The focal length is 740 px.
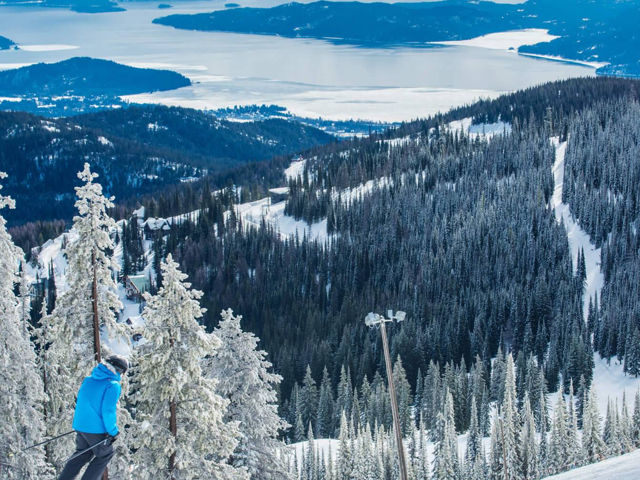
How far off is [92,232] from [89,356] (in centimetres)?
439

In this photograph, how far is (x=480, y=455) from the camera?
69.8m

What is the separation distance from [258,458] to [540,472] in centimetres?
4223

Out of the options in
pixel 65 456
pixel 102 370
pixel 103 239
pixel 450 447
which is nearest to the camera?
pixel 102 370

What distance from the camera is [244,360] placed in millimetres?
34204

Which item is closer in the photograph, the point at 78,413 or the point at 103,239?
the point at 78,413

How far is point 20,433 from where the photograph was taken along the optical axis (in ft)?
90.9

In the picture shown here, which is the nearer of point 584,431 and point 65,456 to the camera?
point 65,456

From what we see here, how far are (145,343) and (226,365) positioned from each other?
634cm

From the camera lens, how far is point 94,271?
2580 centimetres

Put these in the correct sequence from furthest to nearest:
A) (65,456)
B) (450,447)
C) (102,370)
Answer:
(450,447) > (65,456) > (102,370)

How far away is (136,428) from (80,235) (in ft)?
25.0

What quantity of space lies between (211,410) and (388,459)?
41492 mm

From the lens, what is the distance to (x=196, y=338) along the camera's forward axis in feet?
89.1

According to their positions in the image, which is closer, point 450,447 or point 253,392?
point 253,392

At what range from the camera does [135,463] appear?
89.6 feet

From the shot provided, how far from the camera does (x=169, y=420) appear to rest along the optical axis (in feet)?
89.4

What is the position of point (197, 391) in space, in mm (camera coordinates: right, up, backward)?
(-4449, -5516, -26882)

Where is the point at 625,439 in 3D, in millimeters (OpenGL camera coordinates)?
(30129, -19709, -73416)

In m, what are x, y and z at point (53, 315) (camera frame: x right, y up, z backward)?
(-9.66, -2.75, -26.79)

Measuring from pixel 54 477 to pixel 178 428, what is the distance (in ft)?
27.0

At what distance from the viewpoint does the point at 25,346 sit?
87.1ft

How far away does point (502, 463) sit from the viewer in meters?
67.8
